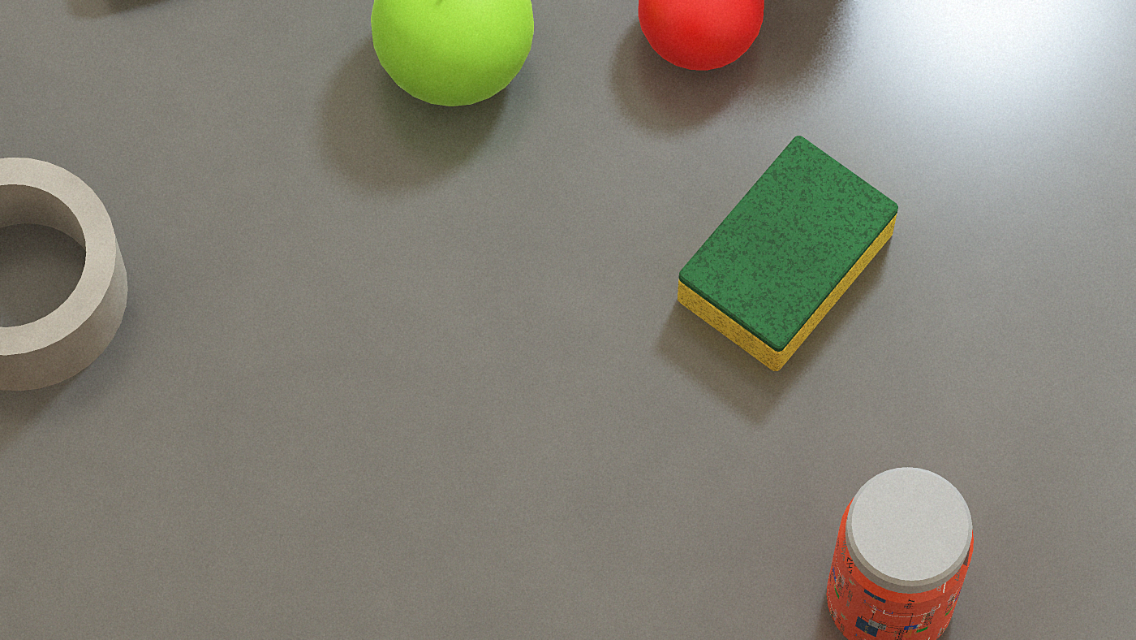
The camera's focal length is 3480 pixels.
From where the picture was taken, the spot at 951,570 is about 1.6 meters away.
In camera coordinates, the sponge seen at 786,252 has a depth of 1.7 meters.
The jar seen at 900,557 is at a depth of 1.6 meters.
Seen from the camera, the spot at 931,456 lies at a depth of 1.7 meters.
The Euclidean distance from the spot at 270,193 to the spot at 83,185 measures 0.1 meters.
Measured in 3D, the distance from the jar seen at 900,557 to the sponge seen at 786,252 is 0.2 meters.
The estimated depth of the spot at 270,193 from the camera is 1.8 meters.
